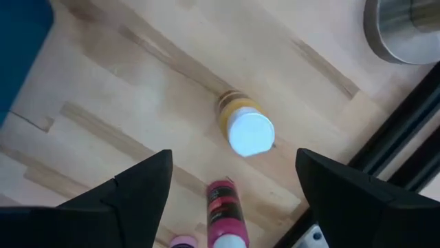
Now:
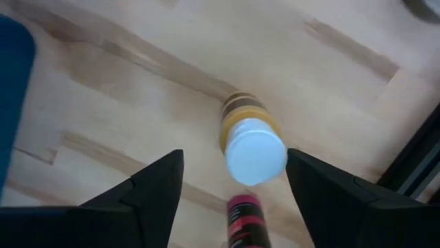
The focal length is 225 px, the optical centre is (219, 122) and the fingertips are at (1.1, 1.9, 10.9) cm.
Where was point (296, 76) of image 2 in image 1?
[281, 83]
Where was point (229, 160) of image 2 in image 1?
[230, 137]
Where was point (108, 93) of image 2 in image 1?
[115, 73]
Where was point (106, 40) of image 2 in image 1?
[123, 25]
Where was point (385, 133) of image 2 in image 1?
[344, 140]
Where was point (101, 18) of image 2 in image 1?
[122, 5]
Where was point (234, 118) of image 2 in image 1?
[235, 106]
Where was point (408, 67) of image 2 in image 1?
[366, 91]
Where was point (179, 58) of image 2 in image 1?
[186, 52]
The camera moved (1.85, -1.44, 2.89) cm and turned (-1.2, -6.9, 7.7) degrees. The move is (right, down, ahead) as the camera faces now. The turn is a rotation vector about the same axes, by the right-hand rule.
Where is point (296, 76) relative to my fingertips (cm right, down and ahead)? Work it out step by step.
In image 1: (281, 83)
Lens distortion: small, but there's too little parallax to triangulate reliably
Estimated depth ≈ 18.4 cm
Right of the camera = (x − centre x) × depth / focal length = (296 − 219) × 18.4 / 225 = 6.3 cm
Down from the camera = (y − centre y) × depth / focal length = (76 − 122) × 18.4 / 225 = -3.8 cm
From the fingertips = (right, down, depth) − fingertips = (6.3, -3.8, 18.4) − (1.1, 1.9, 10.9) = (5.2, -5.7, 7.5) cm
Would the fingertips close on that exact spot? no
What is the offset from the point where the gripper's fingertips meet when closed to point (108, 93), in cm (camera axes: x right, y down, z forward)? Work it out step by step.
In image 1: (115, 73)
Lens distortion: small
Without the rotation = (115, 73) rotated by (1.2, 6.9, -7.7) degrees = (140, 83)
Parallax in x = 140 − 108 = 32 px
Pixels from centre = 140 − 219 = -79 px
Depth = (focal length × move right − pixels from centre × move ahead) / parallax = (225 × 1.85 − (-79) × 2.89) / 32 = (416.25 − (-228.31)) / 32 = 644.56 / 32 = 20.1 cm
Right of the camera = (x − centre x) × depth / focal length = (108 − 219) × 20.1 / 225 = -9.9 cm
Down from the camera = (y − centre y) × depth / focal length = (93 − 122) × 20.1 / 225 = -2.6 cm
From the fingertips = (right, down, depth) − fingertips = (-9.9, -2.6, 20.1) − (1.1, 1.9, 10.9) = (-11.0, -4.5, 9.2) cm
Would the fingertips close on that exact spot? no
